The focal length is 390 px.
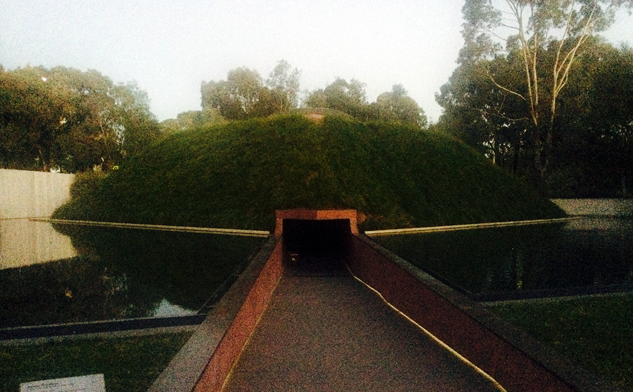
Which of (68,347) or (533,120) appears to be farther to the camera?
(533,120)

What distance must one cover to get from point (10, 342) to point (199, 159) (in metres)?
10.6

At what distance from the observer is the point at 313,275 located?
19.7ft

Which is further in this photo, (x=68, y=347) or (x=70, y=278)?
(x=70, y=278)

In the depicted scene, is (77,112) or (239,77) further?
(239,77)

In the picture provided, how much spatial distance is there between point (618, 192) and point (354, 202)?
13366 millimetres

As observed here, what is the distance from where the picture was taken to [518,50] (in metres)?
18.6

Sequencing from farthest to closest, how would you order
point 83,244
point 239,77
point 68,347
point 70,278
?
point 239,77, point 83,244, point 70,278, point 68,347

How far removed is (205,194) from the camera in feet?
37.2

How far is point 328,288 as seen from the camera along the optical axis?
5.13m

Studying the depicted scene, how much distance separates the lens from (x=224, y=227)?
32.4 feet

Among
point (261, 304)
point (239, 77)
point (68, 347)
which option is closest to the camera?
point (68, 347)

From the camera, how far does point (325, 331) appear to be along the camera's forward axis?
11.5ft

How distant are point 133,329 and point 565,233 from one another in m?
10.6

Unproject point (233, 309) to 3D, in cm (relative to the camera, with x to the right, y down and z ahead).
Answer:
(-58, 80, 274)

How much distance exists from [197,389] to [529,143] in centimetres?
2501

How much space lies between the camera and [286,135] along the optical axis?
13.6 metres

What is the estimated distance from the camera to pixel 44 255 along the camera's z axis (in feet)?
22.9

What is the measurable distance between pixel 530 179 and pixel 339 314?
690 inches

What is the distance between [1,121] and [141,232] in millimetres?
13425

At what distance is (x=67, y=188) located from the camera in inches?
637

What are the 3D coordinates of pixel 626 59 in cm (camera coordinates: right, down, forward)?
(1361, -600, 1712)

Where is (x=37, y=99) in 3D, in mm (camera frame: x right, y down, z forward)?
(-12959, -4487, 18125)
